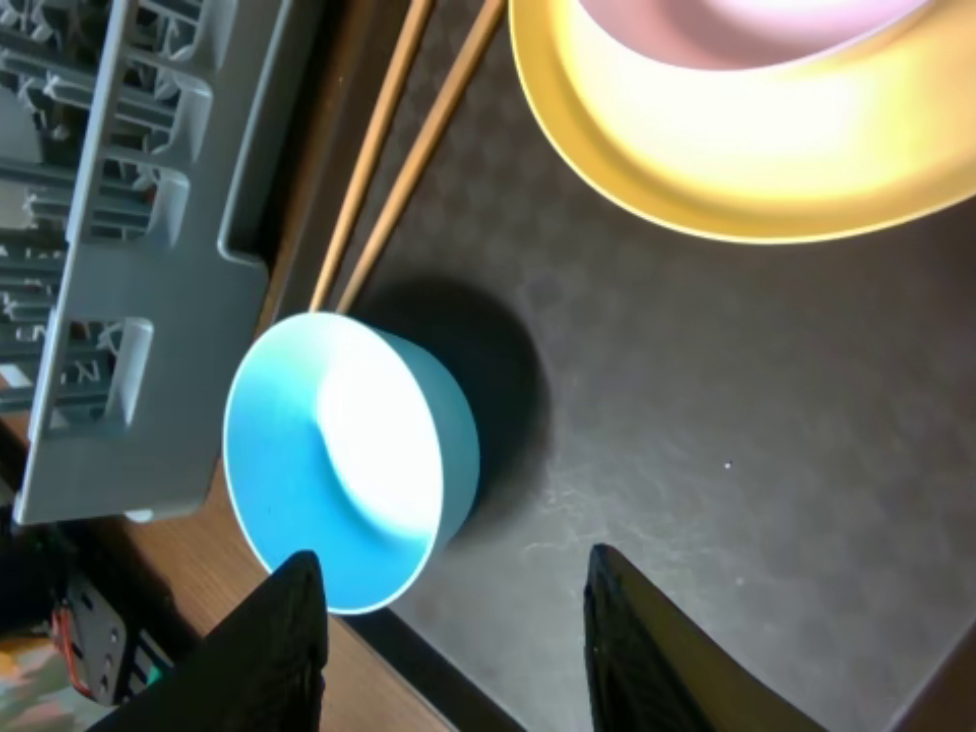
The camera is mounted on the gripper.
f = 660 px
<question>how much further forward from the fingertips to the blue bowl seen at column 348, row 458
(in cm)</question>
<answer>20.2 centimetres from the fingertips.</answer>
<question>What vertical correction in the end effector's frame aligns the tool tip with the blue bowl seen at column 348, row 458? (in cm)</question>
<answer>Move 10.5 centimetres down.</answer>
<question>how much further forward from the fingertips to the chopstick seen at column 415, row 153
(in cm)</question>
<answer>23.0 centimetres from the fingertips.</answer>
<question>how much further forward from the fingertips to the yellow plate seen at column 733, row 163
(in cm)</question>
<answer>15.2 centimetres from the fingertips.</answer>
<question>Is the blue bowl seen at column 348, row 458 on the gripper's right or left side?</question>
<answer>Left, judging by the image.</answer>
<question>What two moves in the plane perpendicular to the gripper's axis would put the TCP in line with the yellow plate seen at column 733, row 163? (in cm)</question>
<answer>You'd move 9.5 centimetres right and 4.1 centimetres up.</answer>
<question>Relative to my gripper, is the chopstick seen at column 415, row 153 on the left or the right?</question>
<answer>Easy: left.</answer>
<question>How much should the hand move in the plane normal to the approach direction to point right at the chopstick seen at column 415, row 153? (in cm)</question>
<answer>Shift 1.3 centimetres left and 3.5 centimetres up.</answer>
